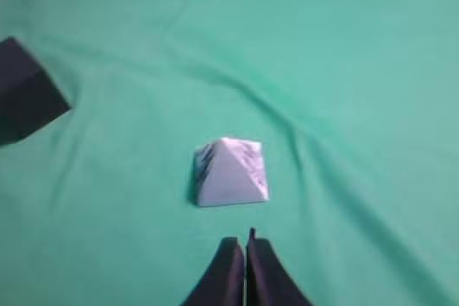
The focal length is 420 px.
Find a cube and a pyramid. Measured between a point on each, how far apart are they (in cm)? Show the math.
Cube: at (15, 85), depth ≈ 36.0 cm
Pyramid: at (229, 173), depth ≈ 34.4 cm
Offset across the image ≈ 19.6 cm
Depth offset = 36.0 - 34.4 = 1.6 cm
Distance = sqrt(offset across the image^2 + depth offset^2) = sqrt(19.6^2 + 1.6^2) = 19.7 cm
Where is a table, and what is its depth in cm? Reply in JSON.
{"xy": [373, 124], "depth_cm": 39.8}
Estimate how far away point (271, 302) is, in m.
0.081
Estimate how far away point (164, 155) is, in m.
0.389
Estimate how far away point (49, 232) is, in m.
0.349
